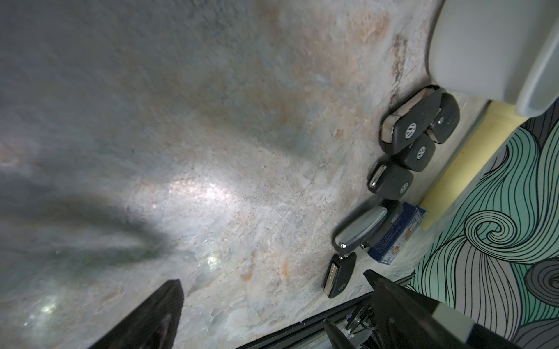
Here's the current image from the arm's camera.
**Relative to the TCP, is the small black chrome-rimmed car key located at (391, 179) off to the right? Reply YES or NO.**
YES

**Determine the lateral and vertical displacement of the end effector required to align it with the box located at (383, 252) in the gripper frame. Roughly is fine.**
right: 153 mm, then down: 128 mm

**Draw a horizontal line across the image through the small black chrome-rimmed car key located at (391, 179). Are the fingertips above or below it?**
below

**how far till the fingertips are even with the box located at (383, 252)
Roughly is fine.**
approx. 142 mm

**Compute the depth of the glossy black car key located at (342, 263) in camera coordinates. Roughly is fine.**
approx. 218 mm

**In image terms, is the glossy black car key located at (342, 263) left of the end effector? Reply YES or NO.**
NO

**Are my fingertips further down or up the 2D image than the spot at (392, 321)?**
up

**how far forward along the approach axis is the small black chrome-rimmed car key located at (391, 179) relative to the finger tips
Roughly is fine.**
approx. 102 mm

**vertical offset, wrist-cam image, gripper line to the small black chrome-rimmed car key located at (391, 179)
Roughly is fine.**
up: 2 mm

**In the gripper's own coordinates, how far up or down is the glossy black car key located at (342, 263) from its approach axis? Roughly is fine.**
down: 91 mm

